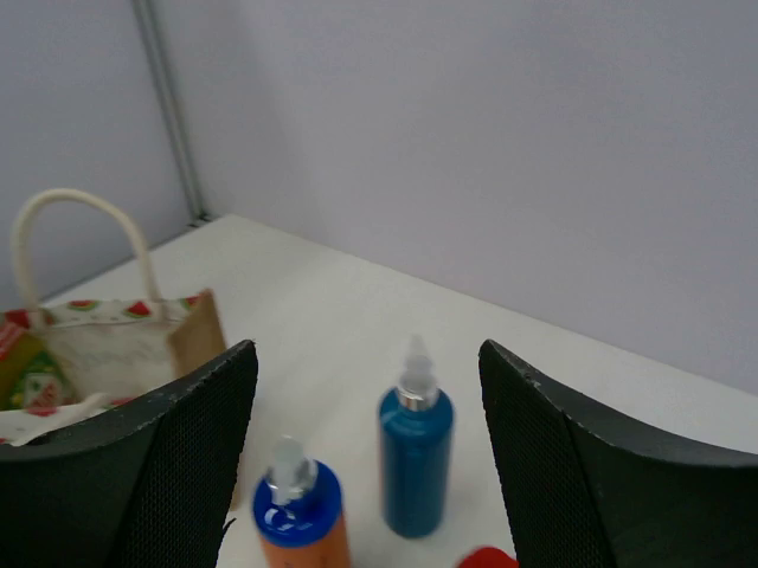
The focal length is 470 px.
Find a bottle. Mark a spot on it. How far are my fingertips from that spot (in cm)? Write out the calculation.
Where the fingertips would meet: pixel (367, 351), depth ≈ 14.9 cm
Bottle: pixel (299, 517), depth ≈ 26.6 cm
Ahead = object depth − fingertip depth = 26.6 − 14.9 = 11.7 cm
Right of the fingertips ≈ -4.2 cm
Down from the fingertips ≈ 11.2 cm
Straight-line distance = √(ahead² + right² + down²) = √(11.7² + (-4.2)² + 11.2²) = 16.7 cm
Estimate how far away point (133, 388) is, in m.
0.484
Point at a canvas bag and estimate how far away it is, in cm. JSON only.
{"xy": [120, 349], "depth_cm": 45.1}
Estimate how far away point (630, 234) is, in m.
0.500
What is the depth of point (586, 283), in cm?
55.8
